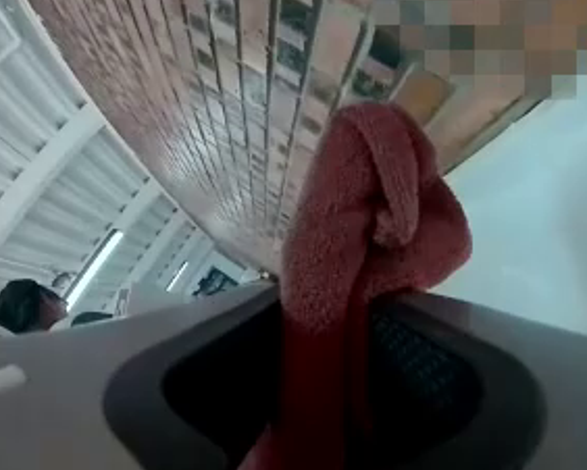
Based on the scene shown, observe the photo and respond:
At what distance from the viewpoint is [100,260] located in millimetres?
3346

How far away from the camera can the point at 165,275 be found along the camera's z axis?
169.78 inches

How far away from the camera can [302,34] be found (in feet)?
1.10

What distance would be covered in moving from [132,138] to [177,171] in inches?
16.34

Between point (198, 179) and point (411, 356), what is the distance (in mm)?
1603

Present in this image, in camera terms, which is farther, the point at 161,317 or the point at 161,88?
the point at 161,88

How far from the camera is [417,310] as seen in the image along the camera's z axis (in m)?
0.09

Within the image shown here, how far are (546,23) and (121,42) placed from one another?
0.90 meters

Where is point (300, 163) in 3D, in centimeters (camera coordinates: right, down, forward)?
(1.4, -15.7, 69.1)

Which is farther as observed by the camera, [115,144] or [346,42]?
[115,144]

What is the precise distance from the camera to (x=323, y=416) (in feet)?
0.34

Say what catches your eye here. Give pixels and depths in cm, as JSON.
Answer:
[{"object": "cloth", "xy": [373, 231], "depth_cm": 9.7}]

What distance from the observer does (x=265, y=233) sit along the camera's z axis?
1792mm

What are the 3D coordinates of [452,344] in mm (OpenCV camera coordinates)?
(37, 28, 72)

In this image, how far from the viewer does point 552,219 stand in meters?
0.25

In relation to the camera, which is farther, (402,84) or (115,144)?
(115,144)

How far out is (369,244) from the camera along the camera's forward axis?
0.325ft
